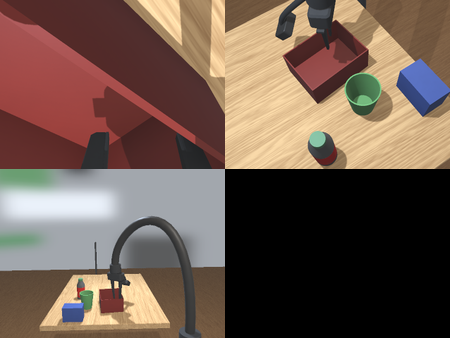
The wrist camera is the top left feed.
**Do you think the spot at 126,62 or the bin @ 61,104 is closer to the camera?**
spot at 126,62

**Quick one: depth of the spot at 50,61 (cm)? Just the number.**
13.5

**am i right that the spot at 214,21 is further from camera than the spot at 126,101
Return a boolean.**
false

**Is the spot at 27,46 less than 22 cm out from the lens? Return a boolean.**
true

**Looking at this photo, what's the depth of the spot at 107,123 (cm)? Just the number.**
17.6

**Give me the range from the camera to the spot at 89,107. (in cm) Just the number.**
16.3

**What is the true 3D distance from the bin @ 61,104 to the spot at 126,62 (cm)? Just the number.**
11.0

